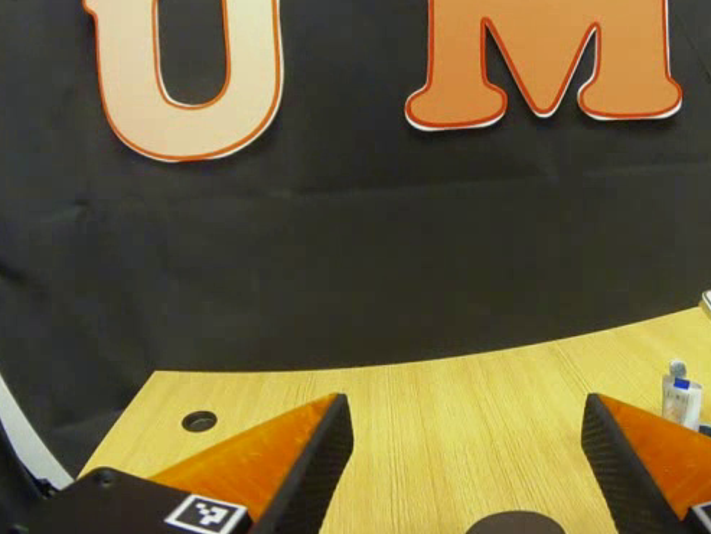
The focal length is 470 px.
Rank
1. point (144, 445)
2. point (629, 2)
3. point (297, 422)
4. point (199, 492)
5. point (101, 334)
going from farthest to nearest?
point (101, 334) → point (144, 445) → point (629, 2) → point (297, 422) → point (199, 492)

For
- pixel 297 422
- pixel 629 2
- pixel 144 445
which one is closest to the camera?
pixel 297 422

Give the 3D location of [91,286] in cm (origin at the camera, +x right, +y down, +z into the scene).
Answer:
(-46.7, 5.9, 70.7)

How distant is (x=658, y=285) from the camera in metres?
0.651

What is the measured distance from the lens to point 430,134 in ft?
1.781

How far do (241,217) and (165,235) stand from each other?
0.135m

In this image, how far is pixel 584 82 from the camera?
48.1cm

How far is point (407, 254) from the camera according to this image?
63.9 cm

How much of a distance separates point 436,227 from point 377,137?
0.528 ft

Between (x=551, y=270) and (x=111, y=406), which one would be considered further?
(x=111, y=406)

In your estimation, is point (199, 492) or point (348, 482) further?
point (348, 482)

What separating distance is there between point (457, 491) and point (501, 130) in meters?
0.513

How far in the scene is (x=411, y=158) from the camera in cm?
56.1

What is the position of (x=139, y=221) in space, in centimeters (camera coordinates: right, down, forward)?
(-33.3, -6.2, 64.1)

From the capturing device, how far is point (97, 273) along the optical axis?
2.275 feet

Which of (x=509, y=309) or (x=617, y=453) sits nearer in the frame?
(x=617, y=453)

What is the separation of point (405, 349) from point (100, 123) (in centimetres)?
61.5

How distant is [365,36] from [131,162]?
0.384 m

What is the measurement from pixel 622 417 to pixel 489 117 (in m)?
0.485

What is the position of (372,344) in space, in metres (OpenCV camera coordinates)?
(0.024, 0.142, 0.732)

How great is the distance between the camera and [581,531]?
0.372 meters

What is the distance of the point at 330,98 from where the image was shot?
1.734 feet

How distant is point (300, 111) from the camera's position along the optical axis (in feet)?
1.775
